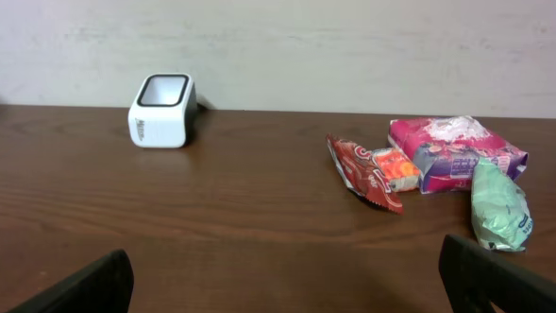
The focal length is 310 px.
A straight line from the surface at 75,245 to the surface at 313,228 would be 25.4 cm long.
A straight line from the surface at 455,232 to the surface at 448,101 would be 33.0 cm long.
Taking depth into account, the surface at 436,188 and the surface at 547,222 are 12.0 cm apart.
